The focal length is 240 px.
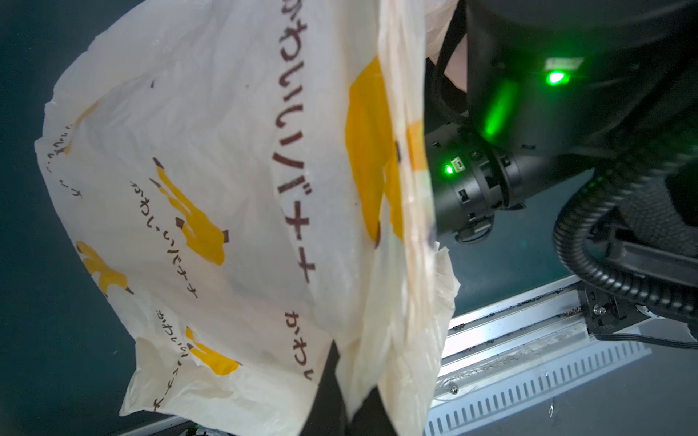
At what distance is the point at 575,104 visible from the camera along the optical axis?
0.09 metres

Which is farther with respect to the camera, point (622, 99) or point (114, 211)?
point (114, 211)

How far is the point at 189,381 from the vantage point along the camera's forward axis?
179 mm

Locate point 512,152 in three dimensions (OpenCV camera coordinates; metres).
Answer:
(0.080, -0.027, 0.118)

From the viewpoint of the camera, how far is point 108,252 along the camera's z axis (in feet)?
0.57

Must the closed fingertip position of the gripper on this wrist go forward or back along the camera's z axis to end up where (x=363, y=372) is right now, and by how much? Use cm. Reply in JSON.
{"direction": "back", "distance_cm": 2.6}

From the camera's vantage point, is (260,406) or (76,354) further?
(76,354)

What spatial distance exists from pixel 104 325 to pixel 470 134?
0.39 meters

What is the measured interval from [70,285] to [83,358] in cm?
7.4

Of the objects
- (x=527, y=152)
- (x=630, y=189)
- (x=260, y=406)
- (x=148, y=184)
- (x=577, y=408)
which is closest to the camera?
(x=630, y=189)

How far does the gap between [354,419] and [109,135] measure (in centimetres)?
18.9

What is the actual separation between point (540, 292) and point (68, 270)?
56.1 cm

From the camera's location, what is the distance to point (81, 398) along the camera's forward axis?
0.26 metres

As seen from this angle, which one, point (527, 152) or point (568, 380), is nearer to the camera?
point (527, 152)

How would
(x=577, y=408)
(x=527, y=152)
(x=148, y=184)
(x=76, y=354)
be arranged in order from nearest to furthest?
(x=527, y=152)
(x=148, y=184)
(x=76, y=354)
(x=577, y=408)

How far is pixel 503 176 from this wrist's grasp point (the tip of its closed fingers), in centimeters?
10.8

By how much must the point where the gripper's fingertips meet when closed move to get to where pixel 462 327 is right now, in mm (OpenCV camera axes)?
(147, 86, 214)

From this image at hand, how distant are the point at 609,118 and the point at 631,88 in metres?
0.01

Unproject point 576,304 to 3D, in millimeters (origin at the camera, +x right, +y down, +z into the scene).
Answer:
(308, 115, 325)

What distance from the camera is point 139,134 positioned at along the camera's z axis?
0.14 metres

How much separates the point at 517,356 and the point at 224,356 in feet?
1.14

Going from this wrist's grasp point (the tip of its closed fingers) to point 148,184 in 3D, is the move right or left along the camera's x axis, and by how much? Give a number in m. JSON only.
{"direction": "left", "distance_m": 0.113}

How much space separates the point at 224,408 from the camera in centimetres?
17.0

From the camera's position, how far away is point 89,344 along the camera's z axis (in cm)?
26.1

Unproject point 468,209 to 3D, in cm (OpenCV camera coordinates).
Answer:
(6.5, -0.2, 12.9)

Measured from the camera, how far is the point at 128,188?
0.15 meters

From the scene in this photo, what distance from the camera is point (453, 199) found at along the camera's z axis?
0.13 meters
